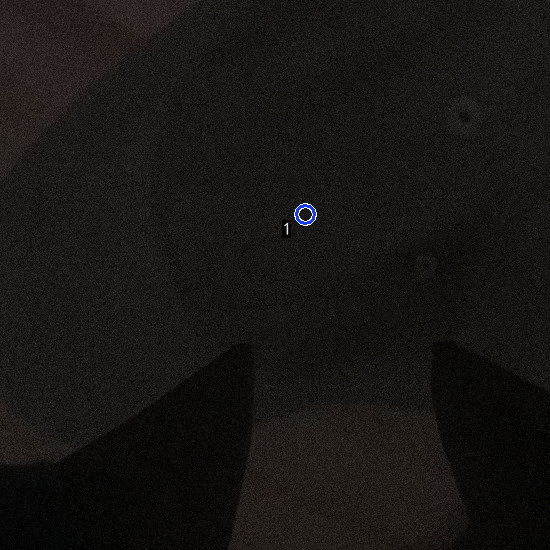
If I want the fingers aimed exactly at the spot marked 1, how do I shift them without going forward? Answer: Left by 9 millimetres / up by 25 millimetres
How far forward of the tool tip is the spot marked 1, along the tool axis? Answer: 34 millimetres
